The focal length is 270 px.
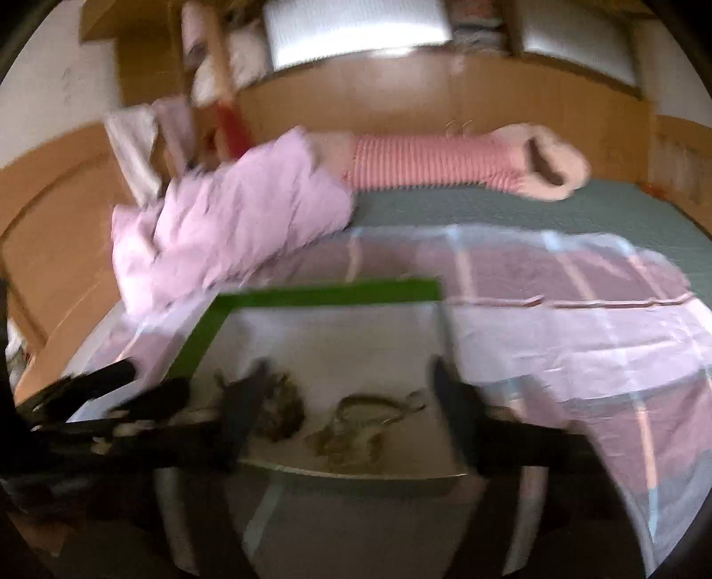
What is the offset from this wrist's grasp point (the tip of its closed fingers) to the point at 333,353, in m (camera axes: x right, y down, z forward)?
(-0.023, 0.037, 0.182)

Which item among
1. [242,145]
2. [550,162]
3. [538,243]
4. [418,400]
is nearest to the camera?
[418,400]

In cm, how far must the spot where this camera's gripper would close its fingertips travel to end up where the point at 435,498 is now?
15.0

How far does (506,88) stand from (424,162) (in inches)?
20.42

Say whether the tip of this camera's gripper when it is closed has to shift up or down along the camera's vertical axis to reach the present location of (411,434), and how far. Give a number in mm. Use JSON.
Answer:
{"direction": "down", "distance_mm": 90}

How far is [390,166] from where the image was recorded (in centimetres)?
75.2

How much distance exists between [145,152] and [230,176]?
294mm

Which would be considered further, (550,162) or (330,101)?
(330,101)

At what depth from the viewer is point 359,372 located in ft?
0.94

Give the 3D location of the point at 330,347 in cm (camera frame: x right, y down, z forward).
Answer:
(-2.5, 6.8, 31.8)

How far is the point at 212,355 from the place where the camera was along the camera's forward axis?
0.30 metres

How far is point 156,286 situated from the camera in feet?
1.35

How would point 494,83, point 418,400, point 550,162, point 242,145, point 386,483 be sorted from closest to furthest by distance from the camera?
point 386,483 < point 418,400 < point 550,162 < point 494,83 < point 242,145

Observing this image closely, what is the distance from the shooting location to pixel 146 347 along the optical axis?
1.205 ft

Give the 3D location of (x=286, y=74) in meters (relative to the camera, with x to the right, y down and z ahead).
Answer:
(-0.258, -0.849, 0.813)

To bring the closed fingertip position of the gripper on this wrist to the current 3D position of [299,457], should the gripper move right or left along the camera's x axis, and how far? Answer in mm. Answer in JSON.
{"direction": "left", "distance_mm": 47}

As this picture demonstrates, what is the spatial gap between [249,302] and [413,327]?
20.3 cm

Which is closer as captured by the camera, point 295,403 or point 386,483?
point 386,483

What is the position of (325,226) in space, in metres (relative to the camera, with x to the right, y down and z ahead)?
(-0.053, -0.126, 0.538)

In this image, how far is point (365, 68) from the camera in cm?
75.6

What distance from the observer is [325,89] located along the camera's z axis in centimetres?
82.4

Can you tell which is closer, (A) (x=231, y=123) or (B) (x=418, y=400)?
(B) (x=418, y=400)

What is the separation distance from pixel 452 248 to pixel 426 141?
1.612 ft

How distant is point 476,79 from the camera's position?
0.70 meters

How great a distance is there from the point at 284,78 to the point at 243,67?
7.40 inches

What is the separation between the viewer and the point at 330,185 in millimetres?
542
